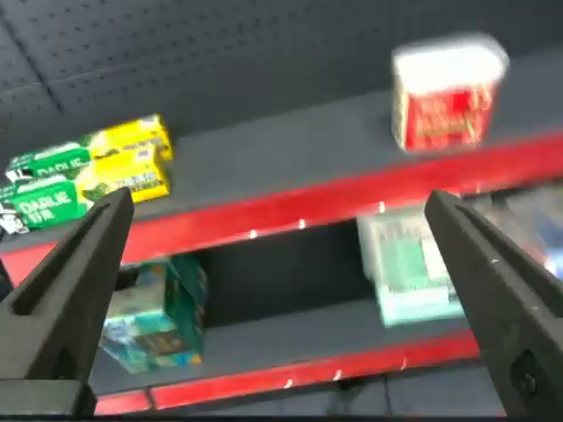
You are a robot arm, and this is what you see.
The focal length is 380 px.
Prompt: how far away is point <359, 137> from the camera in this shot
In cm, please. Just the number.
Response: 41.7

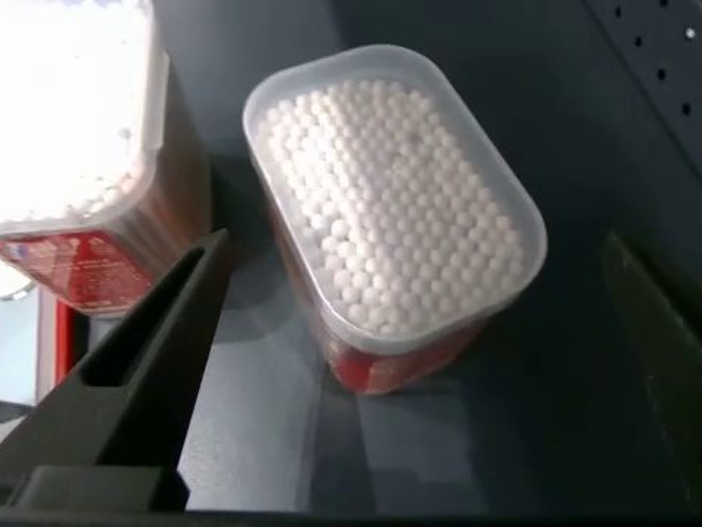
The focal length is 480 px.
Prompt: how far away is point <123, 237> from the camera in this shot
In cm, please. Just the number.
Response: 12.9

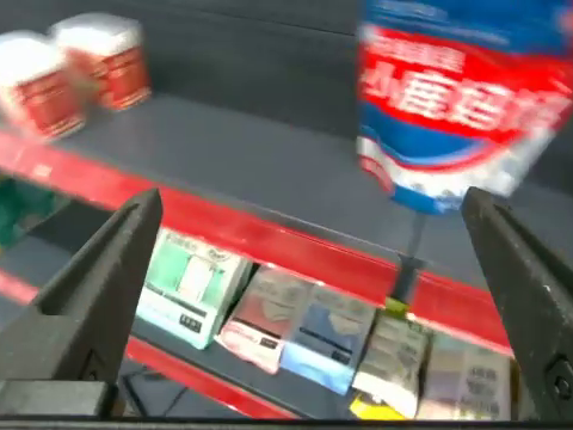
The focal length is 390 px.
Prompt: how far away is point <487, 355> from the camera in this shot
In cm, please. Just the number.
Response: 61.0

